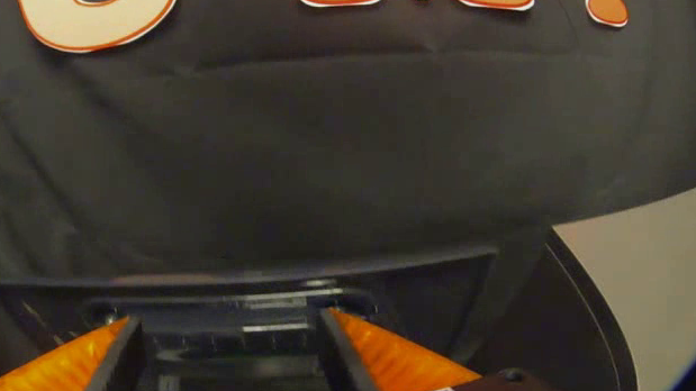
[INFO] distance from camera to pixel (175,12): 39.1 centimeters.
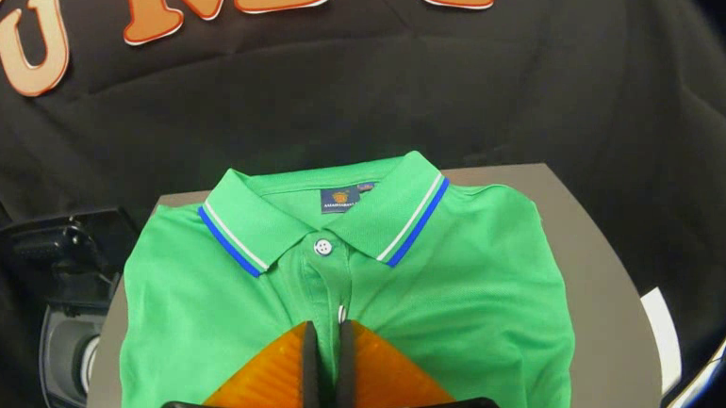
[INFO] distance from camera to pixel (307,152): 63.7 centimeters.
